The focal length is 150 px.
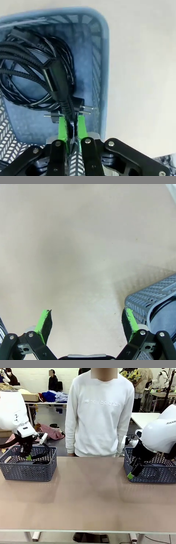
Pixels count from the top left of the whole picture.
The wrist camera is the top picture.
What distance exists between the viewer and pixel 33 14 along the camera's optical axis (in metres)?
0.123

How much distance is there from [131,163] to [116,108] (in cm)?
22.9

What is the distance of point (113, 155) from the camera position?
9.9 centimetres

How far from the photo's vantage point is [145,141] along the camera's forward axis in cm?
35.8

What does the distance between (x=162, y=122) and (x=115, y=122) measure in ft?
0.413

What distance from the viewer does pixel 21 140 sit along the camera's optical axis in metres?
0.349

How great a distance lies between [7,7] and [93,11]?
0.206 m

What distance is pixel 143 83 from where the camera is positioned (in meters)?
0.290

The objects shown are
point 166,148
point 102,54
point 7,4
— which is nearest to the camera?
point 102,54

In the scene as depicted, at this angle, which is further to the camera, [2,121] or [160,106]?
[160,106]

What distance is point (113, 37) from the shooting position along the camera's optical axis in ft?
0.831

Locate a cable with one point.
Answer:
(14, 77)

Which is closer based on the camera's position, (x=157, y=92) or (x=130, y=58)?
(x=130, y=58)

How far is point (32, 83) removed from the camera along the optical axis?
284 mm

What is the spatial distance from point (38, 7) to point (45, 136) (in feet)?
0.960

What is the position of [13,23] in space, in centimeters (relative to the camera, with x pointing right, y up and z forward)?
(-8.8, 7.9, 15.0)

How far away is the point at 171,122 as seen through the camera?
13.13 inches

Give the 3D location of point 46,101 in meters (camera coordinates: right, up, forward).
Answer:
(-0.082, -0.026, 0.286)
